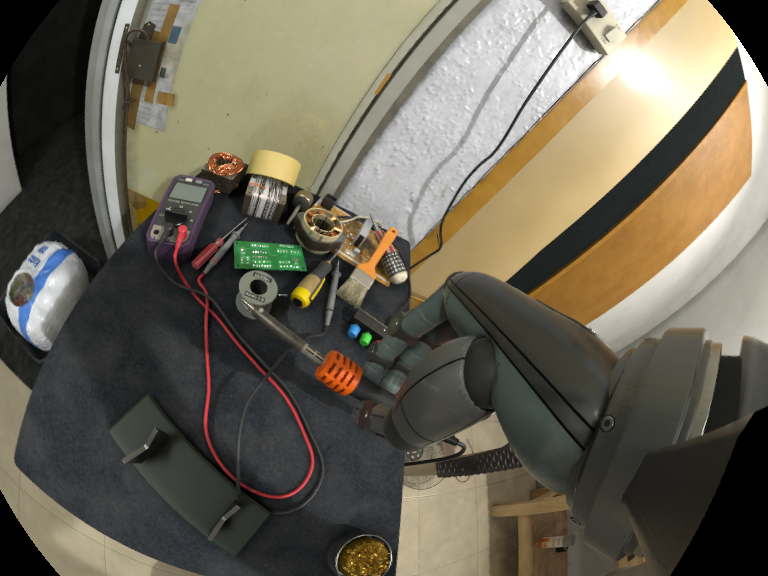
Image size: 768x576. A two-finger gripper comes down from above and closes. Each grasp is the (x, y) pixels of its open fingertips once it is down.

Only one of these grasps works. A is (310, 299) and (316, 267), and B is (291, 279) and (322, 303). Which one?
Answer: B

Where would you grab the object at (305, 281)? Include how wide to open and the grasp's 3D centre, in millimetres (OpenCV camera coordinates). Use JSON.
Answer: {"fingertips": [[297, 275], [325, 296]], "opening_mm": 45, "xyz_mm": [-93, -2, 325]}

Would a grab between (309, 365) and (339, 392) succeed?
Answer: No

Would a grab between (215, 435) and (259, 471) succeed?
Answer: Yes

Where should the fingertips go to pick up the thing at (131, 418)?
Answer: [[218, 454], [254, 487]]

